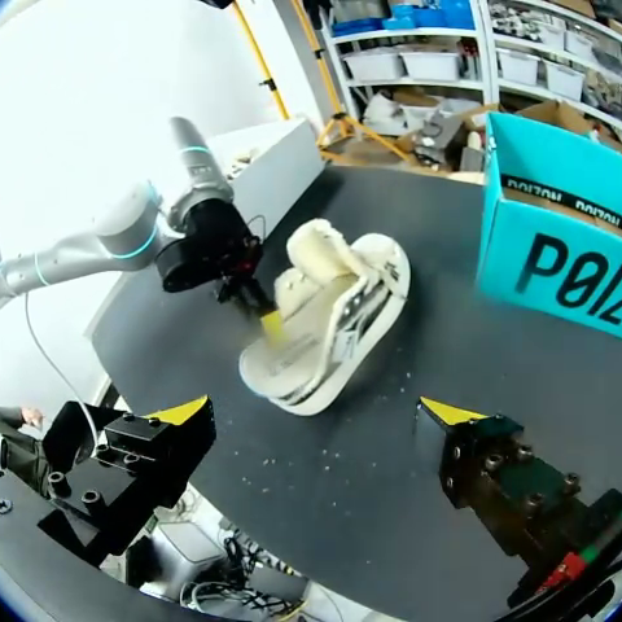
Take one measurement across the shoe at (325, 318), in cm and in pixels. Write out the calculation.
Actual span ≈ 13.0 cm
Endpoints: (274, 298), (377, 340)
Apparent span = √((377 − 274)² + (340 − 298)²) = 111 px
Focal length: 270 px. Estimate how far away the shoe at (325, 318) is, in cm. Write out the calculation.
Distance = focal length × actual span / apparent span = 270 × 13.0 / 111 = 31.6 cm
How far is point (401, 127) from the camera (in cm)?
193.0
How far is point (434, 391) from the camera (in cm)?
27.7
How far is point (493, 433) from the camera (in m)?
0.06
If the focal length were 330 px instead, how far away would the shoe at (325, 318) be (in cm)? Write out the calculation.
Distance = focal length × actual span / apparent span = 330 × 13.0 / 111 = 38.6 cm
